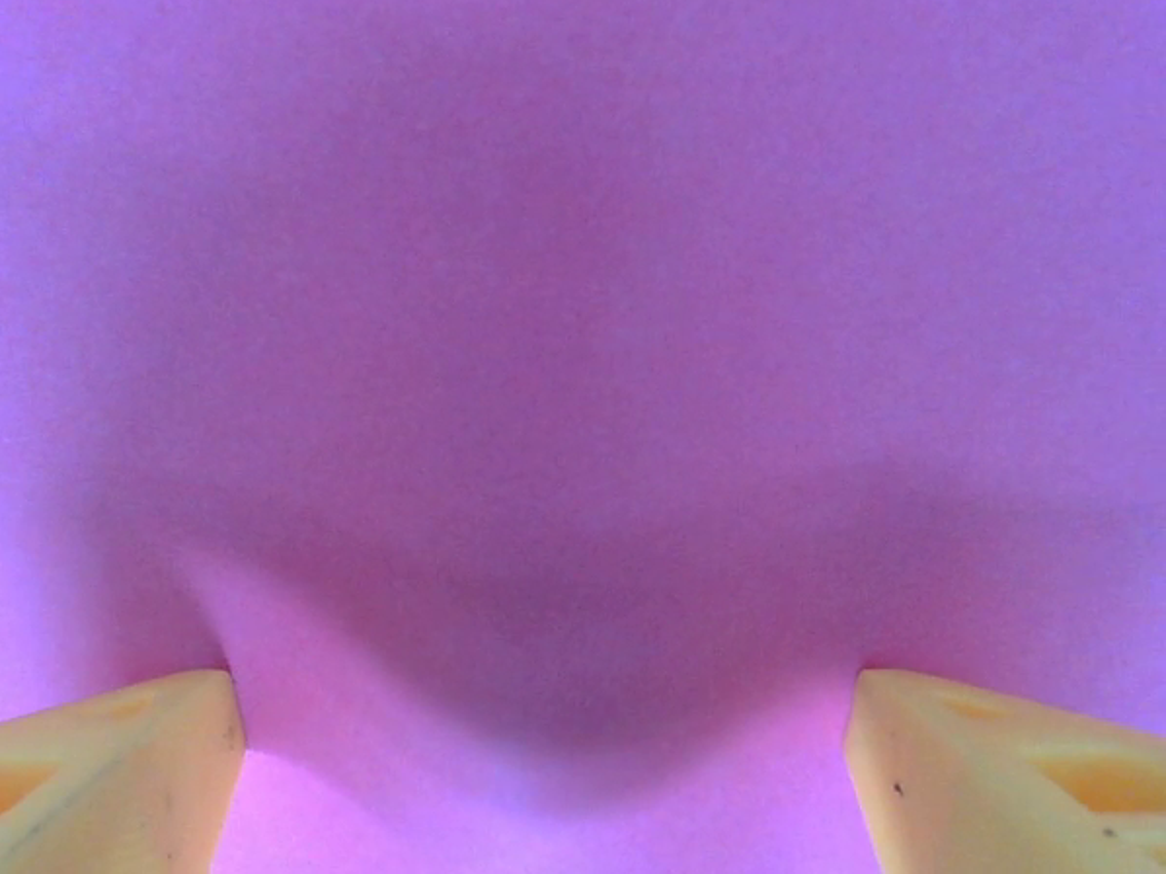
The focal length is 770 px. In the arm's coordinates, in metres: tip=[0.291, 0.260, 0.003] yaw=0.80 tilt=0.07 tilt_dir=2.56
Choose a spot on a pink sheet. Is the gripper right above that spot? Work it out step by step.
Pink sheet: at (544, 356)
Spot straight below the gripper: (547, 704)
Error right in the image ≈ -0.001 m
Error up in the image ≈ 0.045 m
Image right, in the arm's axes = (cos(yaw), sin(yaw)) = (cos(0.80), sin(0.80)) = (0.697, 0.717)
Image up, in the arm's axes = (-sin(yaw), cos(yaw)) = (-0.717, 0.697)
Move = error right × image right + error up × image up = -0.001 × (0.697, 0.717) + 0.045 × (-0.717, 0.697) = (-0.033, 0.031) m
Goal = tip + move = (0.291, 0.260) + (-0.033, 0.031) = (0.258, 0.291) m
Distance to move = √((-0.033)² + 0.031²) = 0.045 m
Lined up (within 0.02 m)? 0.045 ≥ 0.02, so no
